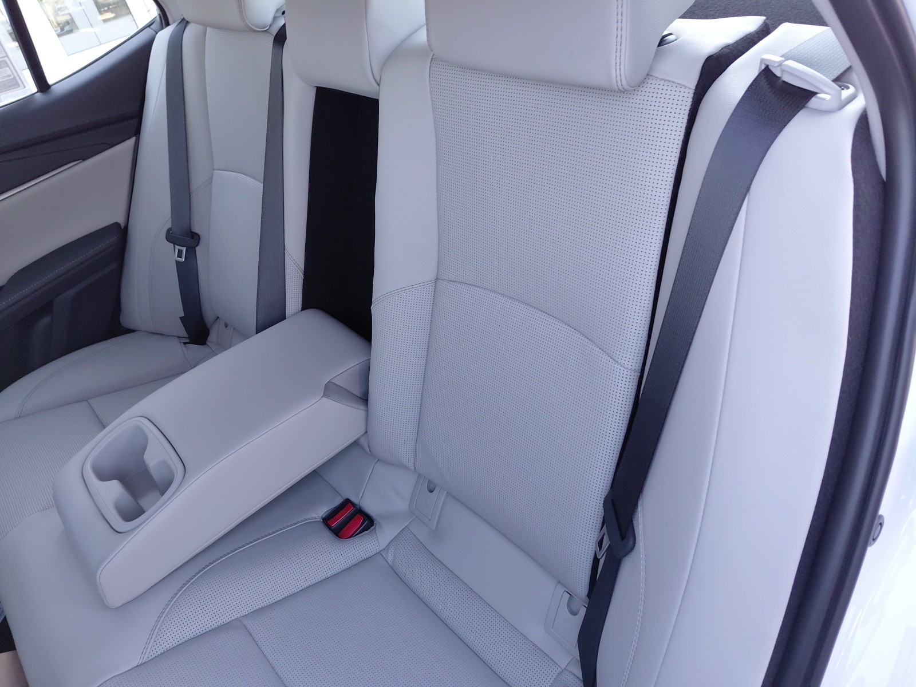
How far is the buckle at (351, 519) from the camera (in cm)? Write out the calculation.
Opposite edges: (334, 507), (360, 533)
Real span ≈ 5.5 cm
Span in the image = sqrt((360 - 334)^2 + (533 - 507)^2) = 37 px
Focal length ≈ 660 px
Depth = focal length * real span / span in the image = 660 * 5.5 / 37 = 98.1 cm
